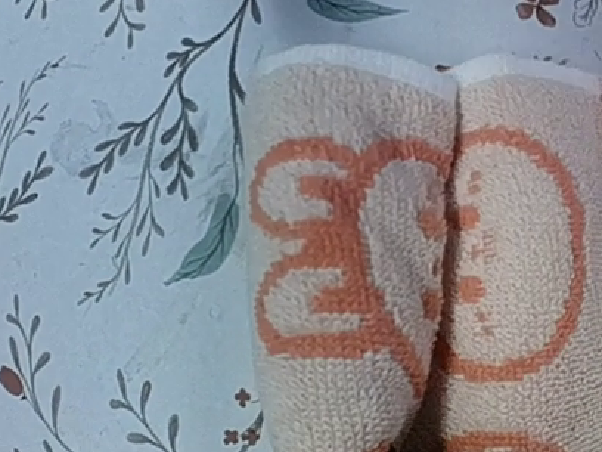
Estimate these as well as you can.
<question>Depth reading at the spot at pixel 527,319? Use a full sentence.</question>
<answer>Along the camera's viewing axis, the spot at pixel 527,319 is 85 millimetres out.</answer>
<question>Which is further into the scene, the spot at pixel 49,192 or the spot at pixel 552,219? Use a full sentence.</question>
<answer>Of the two, the spot at pixel 49,192 and the spot at pixel 552,219, the farther is the spot at pixel 49,192.</answer>
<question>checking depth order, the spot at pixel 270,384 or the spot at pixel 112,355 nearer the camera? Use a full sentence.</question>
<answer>Looking at the spot at pixel 270,384 and the spot at pixel 112,355, the camera sits closer to the spot at pixel 270,384.</answer>
